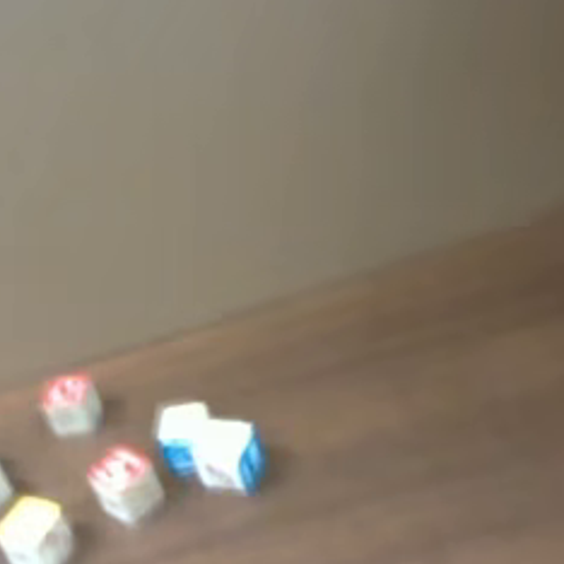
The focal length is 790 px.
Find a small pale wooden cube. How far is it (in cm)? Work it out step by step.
Location: (32, 533)
Edges: (9, 563), (62, 511)
Size in the image = sqrt((62 - 9)**2 + (563 - 511)**2) = 74 px
Actual size ~ 4.7 cm
Distance = focal length * actual size / size in the image = 790 * 4.7 / 74 = 50.2 cm
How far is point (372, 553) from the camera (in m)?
0.414
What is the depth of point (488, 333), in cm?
54.9
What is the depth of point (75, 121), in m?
0.587
